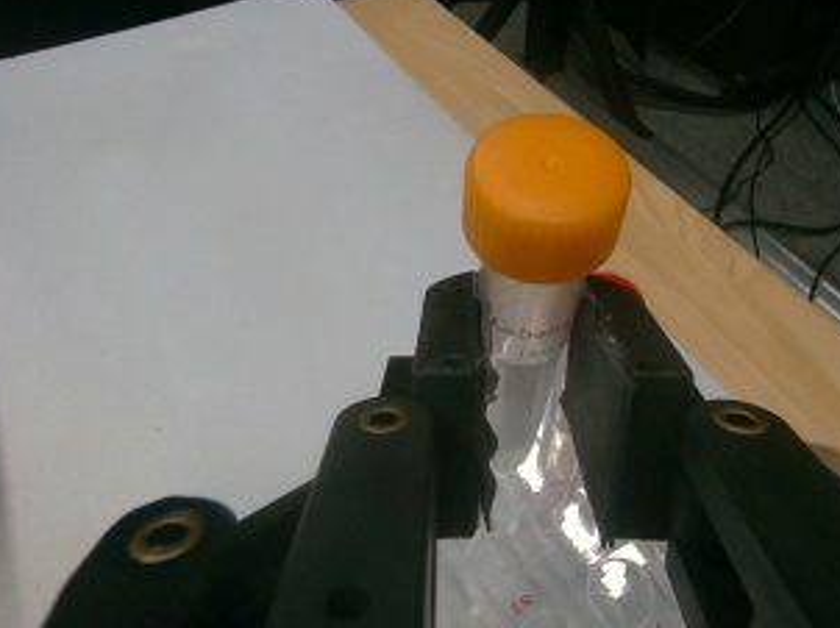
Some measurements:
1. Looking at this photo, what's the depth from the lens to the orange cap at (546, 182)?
Maybe 2.5 in.
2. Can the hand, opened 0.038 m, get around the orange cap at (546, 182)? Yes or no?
Yes
